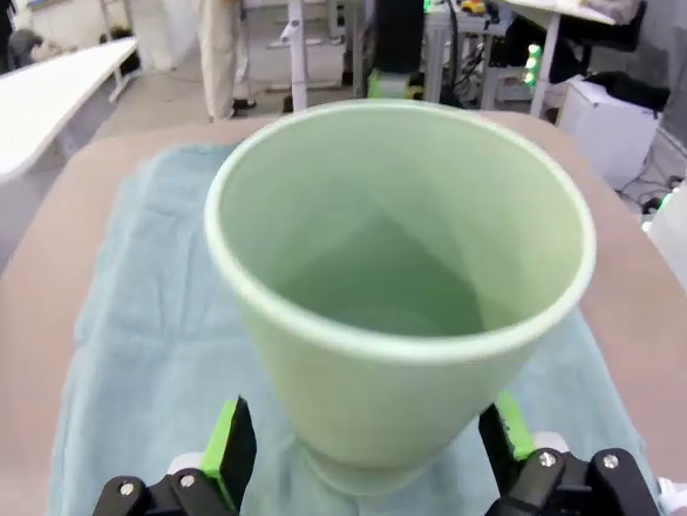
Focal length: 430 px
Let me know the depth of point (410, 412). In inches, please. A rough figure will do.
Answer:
3 inches or so.
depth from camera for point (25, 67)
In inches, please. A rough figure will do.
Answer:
About 90 inches.
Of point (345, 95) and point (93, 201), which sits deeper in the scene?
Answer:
Point (345, 95) is more distant.
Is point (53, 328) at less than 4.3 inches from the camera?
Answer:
No.
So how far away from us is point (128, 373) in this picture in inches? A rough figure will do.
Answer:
Estimated at 9 inches.
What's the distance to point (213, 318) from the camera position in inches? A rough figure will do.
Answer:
Its depth is about 10 inches.
